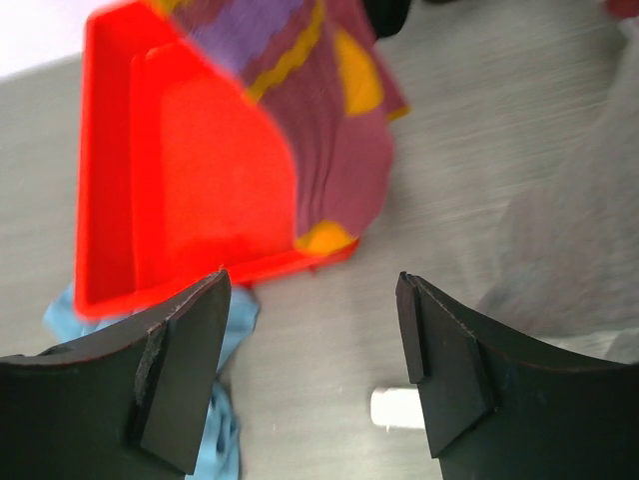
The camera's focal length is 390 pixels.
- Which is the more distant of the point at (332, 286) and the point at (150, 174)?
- the point at (150, 174)
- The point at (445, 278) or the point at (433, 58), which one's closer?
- the point at (445, 278)
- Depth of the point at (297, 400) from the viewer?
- 386 mm
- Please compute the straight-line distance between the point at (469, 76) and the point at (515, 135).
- 97 mm
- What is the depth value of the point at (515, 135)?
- 432 mm
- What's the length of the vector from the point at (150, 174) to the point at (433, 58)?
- 397 mm
